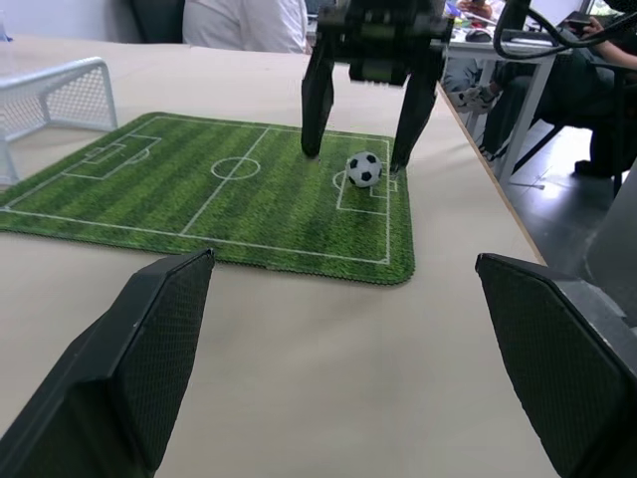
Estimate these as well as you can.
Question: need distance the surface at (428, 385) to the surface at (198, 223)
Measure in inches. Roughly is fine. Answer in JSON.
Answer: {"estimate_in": 6}

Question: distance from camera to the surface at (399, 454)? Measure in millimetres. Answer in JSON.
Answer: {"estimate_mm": 121}

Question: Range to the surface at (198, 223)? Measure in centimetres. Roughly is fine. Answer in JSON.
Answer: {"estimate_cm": 22}

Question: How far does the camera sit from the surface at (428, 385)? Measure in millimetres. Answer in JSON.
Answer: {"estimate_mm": 143}

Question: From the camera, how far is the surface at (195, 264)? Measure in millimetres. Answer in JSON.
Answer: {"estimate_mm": 91}

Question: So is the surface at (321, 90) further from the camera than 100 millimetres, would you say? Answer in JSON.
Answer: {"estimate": true}

